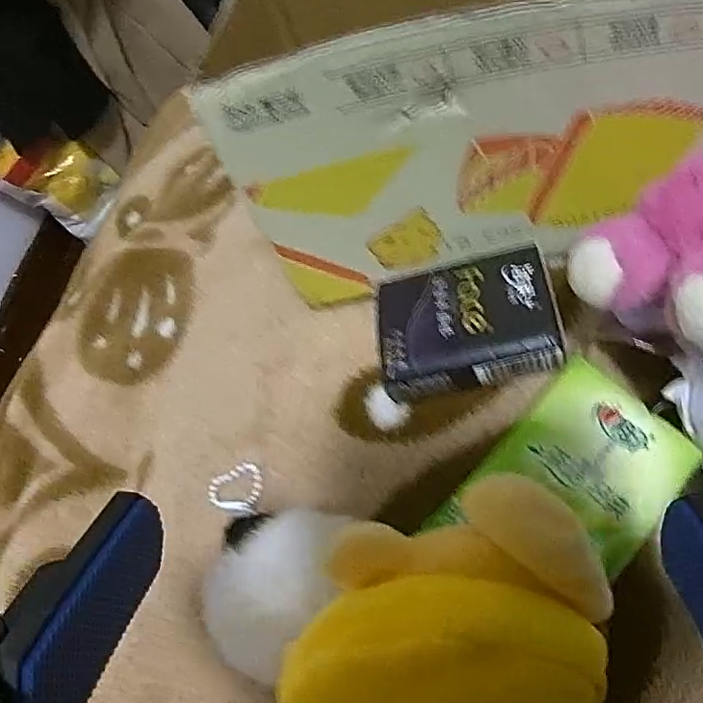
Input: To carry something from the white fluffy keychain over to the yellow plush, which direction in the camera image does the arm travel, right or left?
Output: Right.
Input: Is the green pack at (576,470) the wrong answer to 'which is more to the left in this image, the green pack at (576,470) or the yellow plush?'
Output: Yes.
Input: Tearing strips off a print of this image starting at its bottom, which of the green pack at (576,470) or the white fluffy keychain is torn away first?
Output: The white fluffy keychain.
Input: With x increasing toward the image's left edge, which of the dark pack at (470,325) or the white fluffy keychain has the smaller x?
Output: The dark pack.
